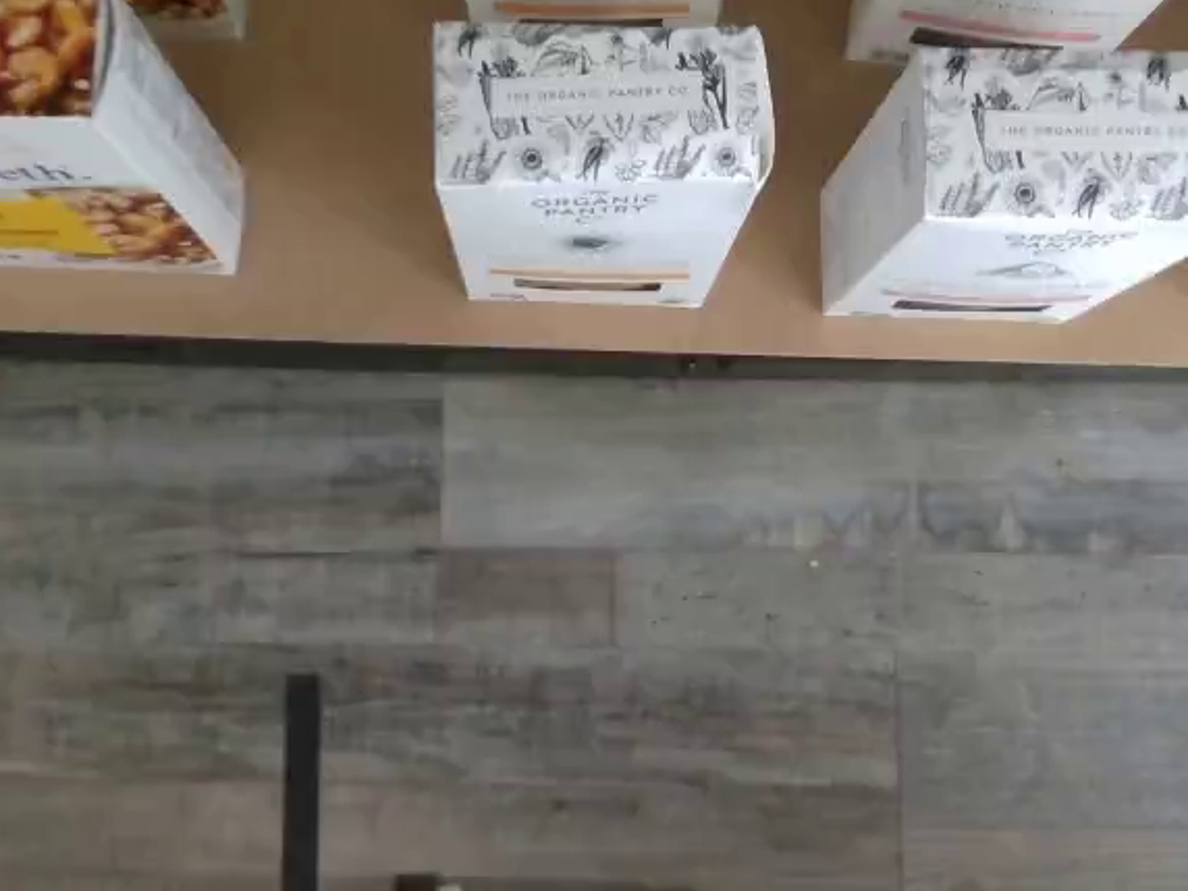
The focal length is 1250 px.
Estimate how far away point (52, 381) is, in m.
0.708
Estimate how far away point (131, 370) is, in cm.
70.9
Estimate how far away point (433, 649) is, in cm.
68.1
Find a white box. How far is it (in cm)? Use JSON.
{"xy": [603, 154], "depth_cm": 45.6}
